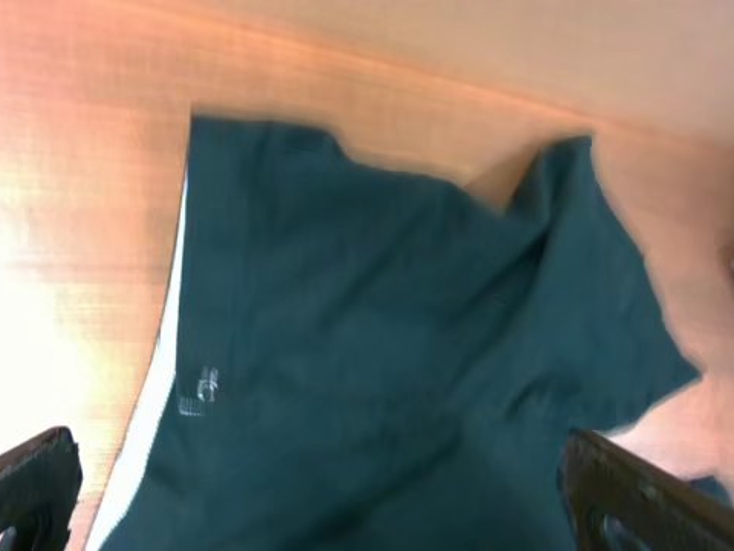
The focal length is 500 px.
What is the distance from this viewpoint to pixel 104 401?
0.31m

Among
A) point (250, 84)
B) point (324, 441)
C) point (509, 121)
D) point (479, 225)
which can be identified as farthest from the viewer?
point (509, 121)

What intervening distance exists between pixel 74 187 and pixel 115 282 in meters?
0.08

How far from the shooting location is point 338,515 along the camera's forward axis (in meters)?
0.34

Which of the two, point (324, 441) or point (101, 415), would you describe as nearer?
point (101, 415)

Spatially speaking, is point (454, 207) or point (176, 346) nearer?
point (176, 346)

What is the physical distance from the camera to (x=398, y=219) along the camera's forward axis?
0.41 metres

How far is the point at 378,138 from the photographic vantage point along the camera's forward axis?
0.45 metres

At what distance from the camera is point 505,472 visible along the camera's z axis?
0.41m

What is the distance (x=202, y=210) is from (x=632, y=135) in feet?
1.64

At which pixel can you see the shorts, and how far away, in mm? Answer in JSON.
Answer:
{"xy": [415, 320], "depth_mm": 407}

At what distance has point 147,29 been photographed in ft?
1.28

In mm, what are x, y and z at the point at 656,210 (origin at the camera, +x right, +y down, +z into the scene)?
(317, -72, 573)

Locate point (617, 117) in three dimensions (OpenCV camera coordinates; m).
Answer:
(0.284, -0.181, 0.589)

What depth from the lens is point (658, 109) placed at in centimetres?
58.0

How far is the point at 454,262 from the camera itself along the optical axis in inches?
17.02

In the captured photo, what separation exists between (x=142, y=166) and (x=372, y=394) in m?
0.24

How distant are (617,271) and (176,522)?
0.46m
